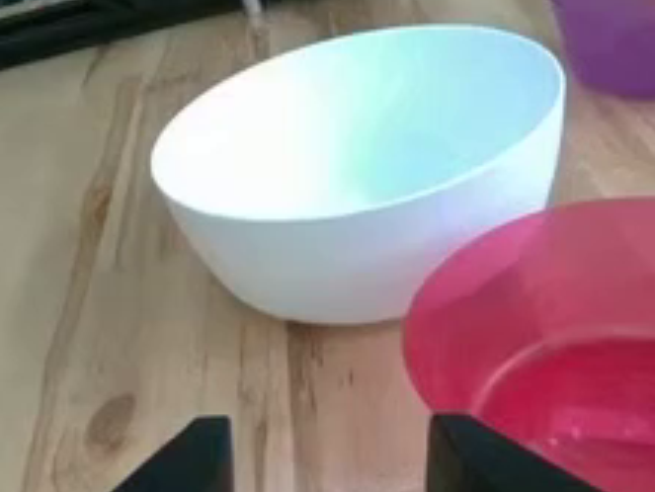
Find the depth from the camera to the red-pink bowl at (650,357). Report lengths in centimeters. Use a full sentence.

The red-pink bowl at (650,357) sits 30.4 cm from the camera.

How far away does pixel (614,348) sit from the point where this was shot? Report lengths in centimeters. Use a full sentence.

From the lens, pixel (614,348) is about 30.9 cm away.

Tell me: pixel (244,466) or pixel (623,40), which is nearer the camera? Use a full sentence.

Of pixel (244,466) and pixel (623,40), the lower depth value goes to pixel (244,466).

